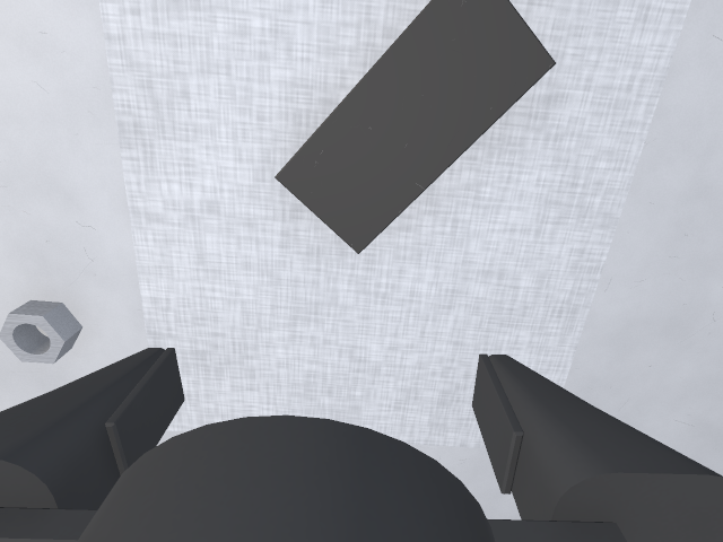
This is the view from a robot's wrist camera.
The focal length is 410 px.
In which lateral direction, left or right, does the nut sit relative to the gripper?
Left
Looking at this frame, how far are the fingertips from the box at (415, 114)? A rough figure will do.
Around 12 centimeters
For the tool to point directly at the spot at (487, 494), does it move up or down in the camera picture?
Down
